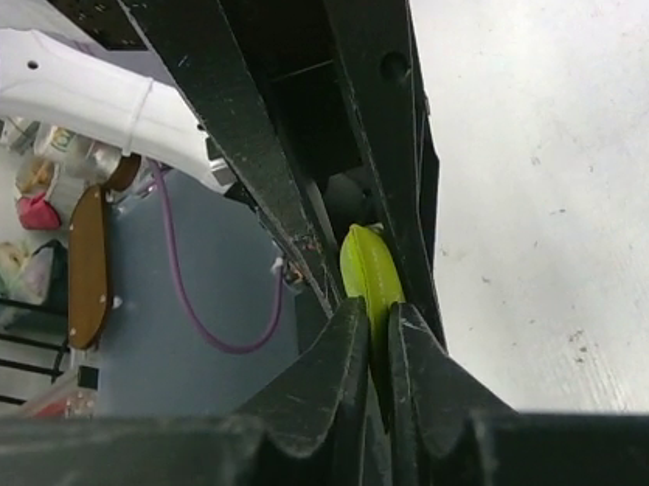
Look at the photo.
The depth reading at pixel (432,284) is 168mm.
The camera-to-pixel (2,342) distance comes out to 2599mm.
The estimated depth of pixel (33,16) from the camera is 312mm.
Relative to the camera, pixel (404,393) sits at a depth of 88mm.
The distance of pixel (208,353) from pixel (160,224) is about 261mm.
